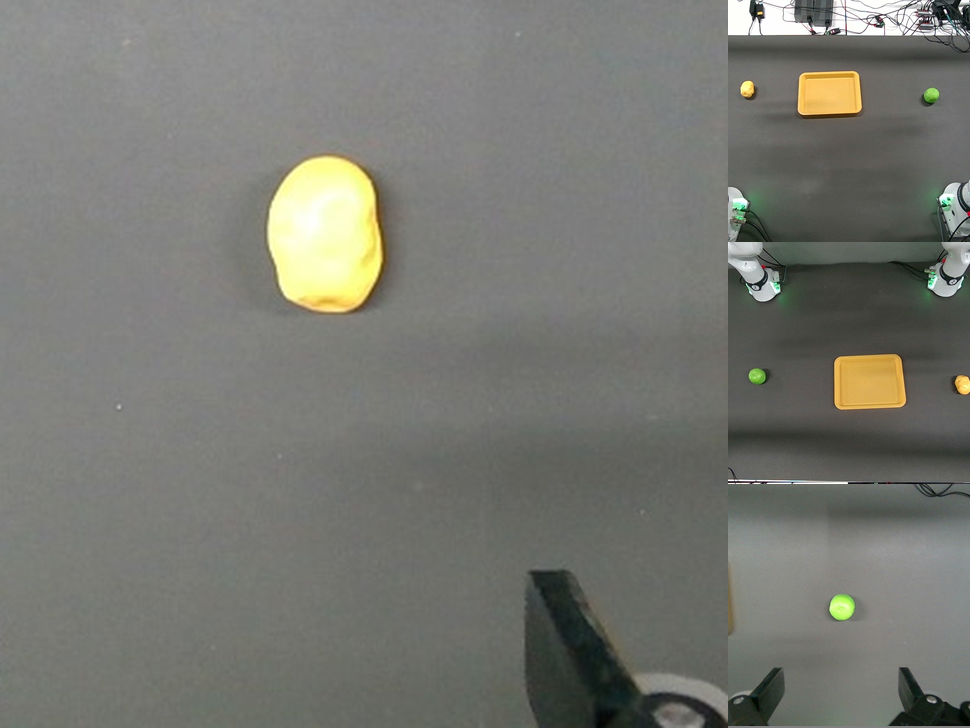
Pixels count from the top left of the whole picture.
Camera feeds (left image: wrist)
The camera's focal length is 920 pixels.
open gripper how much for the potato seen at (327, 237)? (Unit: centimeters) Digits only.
7

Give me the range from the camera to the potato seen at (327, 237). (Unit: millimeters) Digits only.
524

